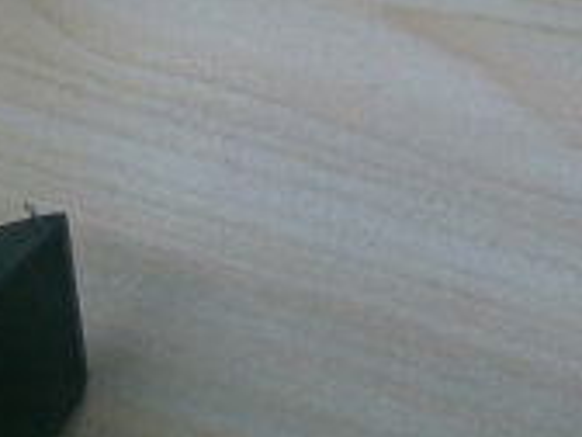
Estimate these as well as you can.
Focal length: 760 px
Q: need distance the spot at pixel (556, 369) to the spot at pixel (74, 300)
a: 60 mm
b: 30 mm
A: a
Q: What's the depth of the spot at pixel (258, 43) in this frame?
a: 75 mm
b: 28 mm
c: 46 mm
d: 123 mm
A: d
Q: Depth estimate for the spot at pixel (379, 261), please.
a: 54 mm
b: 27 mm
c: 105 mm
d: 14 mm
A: c
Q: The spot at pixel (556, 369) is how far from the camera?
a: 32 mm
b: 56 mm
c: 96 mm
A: c
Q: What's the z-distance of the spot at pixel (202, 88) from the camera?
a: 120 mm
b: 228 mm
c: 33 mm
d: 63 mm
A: a
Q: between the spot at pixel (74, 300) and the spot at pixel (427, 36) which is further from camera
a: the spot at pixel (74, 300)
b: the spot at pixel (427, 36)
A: b
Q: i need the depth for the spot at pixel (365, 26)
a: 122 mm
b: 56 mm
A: a
